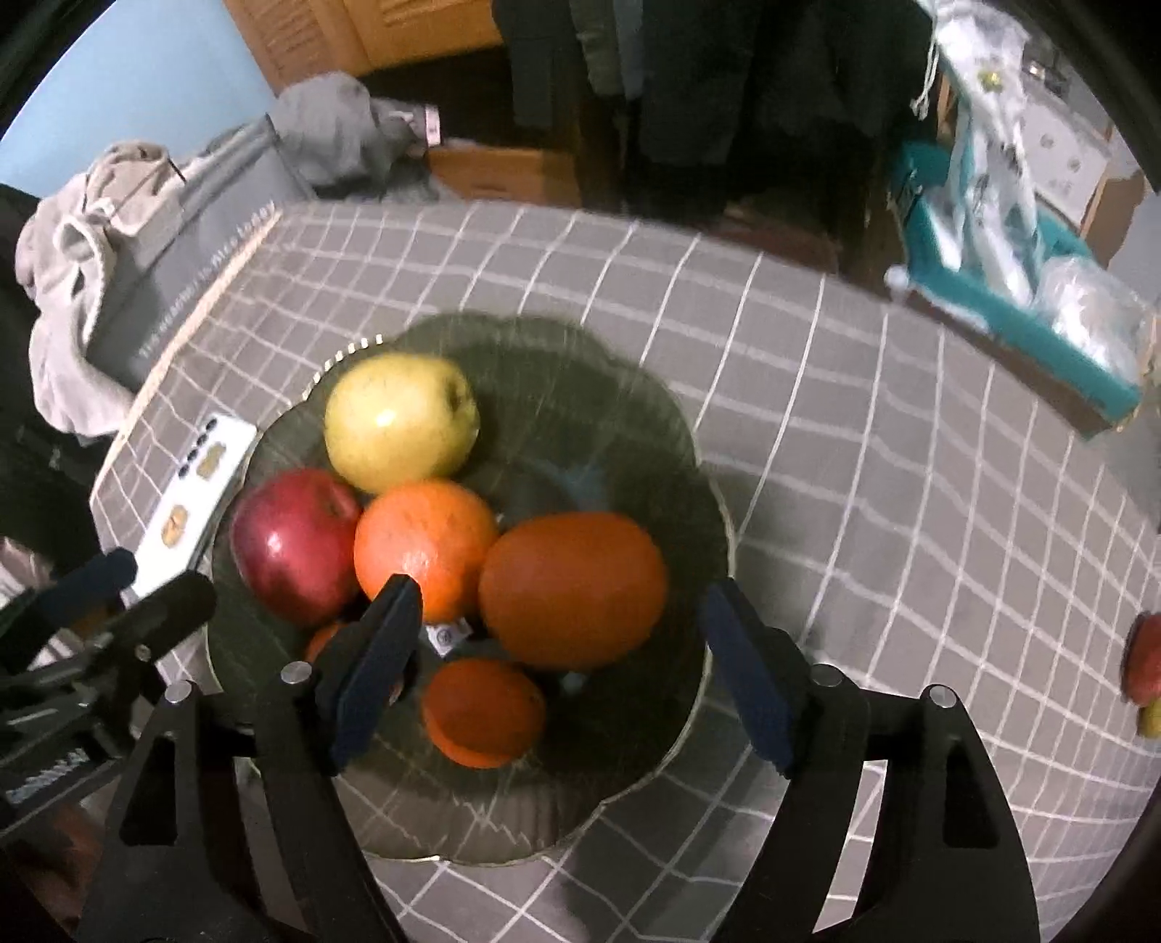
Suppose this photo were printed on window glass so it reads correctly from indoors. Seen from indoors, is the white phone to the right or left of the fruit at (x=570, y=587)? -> left
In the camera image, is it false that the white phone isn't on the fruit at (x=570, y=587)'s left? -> yes
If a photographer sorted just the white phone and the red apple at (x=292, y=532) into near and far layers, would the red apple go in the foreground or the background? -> the foreground
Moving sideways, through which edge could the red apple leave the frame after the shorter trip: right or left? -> left
